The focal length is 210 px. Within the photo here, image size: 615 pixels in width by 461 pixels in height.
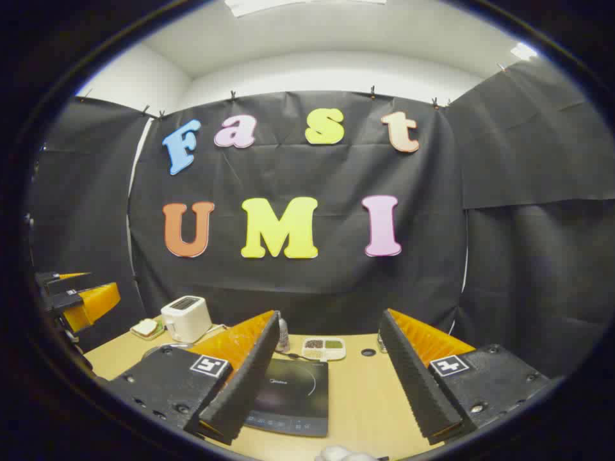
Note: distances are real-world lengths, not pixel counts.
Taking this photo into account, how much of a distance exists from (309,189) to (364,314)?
0.64 metres

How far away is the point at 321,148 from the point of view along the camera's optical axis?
0.86 meters

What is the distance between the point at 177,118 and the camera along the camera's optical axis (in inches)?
36.02

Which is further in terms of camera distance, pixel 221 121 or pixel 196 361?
pixel 221 121

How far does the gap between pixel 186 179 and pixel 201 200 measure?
0.551 ft

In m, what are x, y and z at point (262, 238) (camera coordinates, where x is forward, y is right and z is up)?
(0.857, -0.188, -0.038)

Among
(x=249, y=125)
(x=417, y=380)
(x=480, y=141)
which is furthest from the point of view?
(x=249, y=125)

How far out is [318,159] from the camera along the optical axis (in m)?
0.85

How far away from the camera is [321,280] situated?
80.9 centimetres

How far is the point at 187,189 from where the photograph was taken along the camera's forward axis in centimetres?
86.7

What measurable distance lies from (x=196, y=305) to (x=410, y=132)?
1267 millimetres

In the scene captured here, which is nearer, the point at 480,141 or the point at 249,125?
the point at 480,141

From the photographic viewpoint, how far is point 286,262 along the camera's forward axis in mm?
831

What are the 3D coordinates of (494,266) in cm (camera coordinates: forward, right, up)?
(51.7, 69.1, -15.0)

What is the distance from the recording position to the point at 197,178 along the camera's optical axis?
87.0 cm

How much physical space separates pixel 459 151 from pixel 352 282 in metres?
0.88

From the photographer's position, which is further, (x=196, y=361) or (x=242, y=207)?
(x=242, y=207)

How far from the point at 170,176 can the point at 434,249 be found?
132.3cm

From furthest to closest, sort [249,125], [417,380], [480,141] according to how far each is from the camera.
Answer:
[249,125] → [480,141] → [417,380]

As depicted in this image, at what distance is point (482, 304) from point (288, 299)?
0.81 meters

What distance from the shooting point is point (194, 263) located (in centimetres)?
84.3

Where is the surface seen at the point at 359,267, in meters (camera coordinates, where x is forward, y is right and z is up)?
(0.792, 0.203, -0.169)

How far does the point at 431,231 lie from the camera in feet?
2.46
